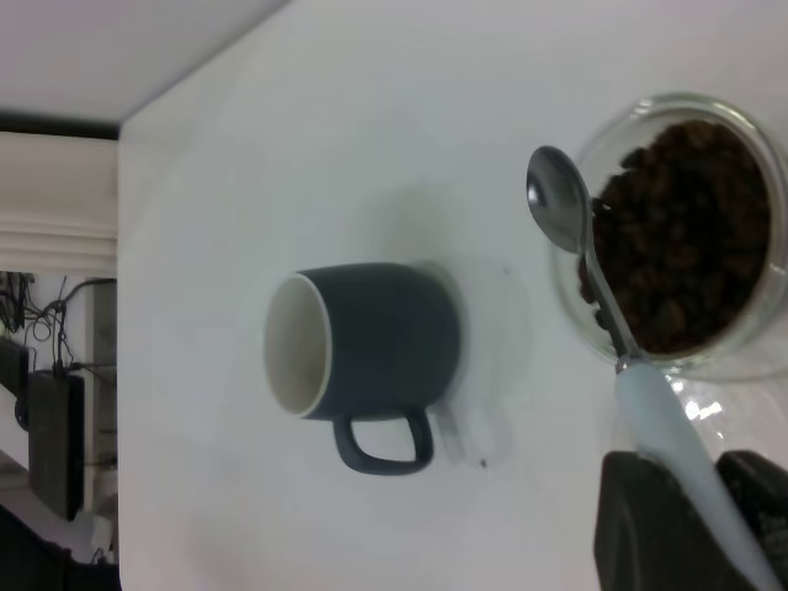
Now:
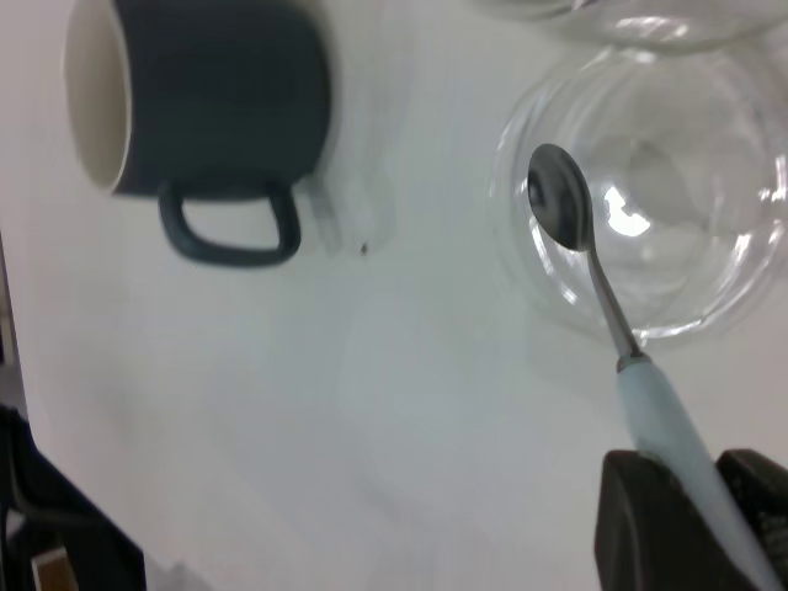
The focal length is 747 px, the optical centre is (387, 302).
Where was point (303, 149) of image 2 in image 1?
[438, 384]
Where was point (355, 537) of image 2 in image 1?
out of view
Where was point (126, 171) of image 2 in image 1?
[321, 402]
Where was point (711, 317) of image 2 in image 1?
hidden
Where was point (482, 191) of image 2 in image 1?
[585, 434]
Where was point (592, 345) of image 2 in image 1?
hidden
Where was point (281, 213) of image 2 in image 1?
[417, 432]
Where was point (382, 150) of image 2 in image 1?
[502, 391]
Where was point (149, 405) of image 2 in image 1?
[259, 573]
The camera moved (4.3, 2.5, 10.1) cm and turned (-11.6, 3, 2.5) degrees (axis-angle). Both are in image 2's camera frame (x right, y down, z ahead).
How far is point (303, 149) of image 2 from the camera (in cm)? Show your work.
Match in image 1: (438, 384)
Lens distortion: small
With the camera's turn undone = (438, 384) rotated by (11.6, -3, -2.5) degrees = (399, 231)
Disparity in x = 399 − 303 = 96 px
Pixels from centre = 399 − 387 = 12 px
Depth = (focal length × move right − pixels from centre × move ahead) ÷ disparity = (747 × 4.3 − 12 × 10.1) ÷ 96 = (3212.1 − 121.2) ÷ 96 = 3090.9 ÷ 96 = 32.2 cm
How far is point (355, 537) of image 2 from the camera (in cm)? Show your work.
Match in image 1: out of view, so can't triangulate
Depth ≈ 36.5 cm
